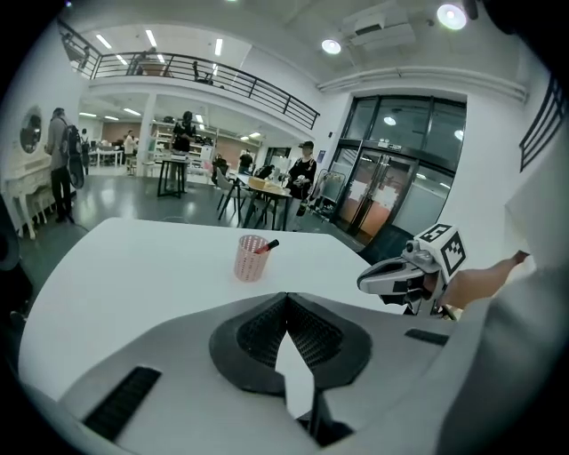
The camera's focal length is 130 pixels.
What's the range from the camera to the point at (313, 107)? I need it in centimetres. 409
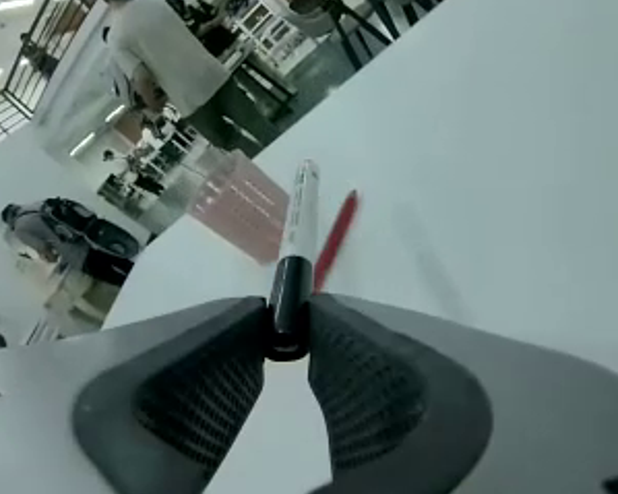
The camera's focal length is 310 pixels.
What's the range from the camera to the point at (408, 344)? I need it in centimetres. 8
